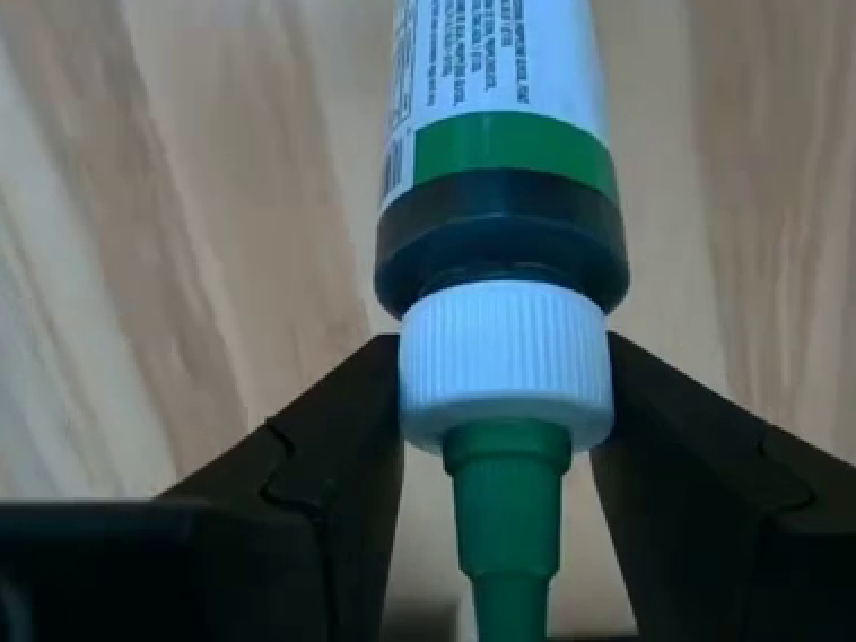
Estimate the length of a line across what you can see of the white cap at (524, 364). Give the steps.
True span: about 2.5 cm
Endpoints: (400, 367), (607, 363)
Span in pixels = sqrt((607 - 400)^2 + (367 - 363)^2) = 207 px
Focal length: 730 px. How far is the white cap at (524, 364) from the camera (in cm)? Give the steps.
Depth = focal length * true span / span in pixels = 730 * 2.5 / 207 = 8.8 cm
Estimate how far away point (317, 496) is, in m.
0.061
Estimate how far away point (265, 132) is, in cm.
18.6
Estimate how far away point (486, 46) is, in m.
0.105
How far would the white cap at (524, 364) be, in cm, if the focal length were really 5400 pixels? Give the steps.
Depth = focal length * true span / span in pixels = 5400 * 2.5 / 207 = 65.2 cm
